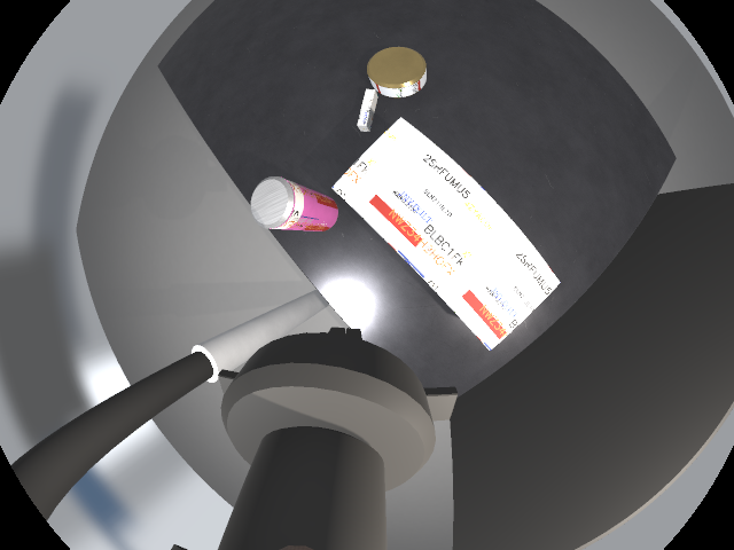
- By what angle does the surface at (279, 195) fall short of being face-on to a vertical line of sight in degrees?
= 0
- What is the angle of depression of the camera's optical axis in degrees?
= 75
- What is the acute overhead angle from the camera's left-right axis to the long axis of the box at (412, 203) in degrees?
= 44
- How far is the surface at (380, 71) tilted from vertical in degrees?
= 90
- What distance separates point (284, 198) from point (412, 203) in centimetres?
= 12
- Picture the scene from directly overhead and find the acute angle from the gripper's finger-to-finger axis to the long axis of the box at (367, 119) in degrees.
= 81
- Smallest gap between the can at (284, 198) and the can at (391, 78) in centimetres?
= 18
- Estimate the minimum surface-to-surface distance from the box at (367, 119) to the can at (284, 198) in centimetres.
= 11
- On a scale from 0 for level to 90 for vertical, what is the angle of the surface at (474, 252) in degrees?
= 0
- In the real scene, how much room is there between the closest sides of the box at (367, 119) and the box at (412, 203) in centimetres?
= 6
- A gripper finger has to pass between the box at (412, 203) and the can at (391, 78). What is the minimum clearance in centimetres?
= 8
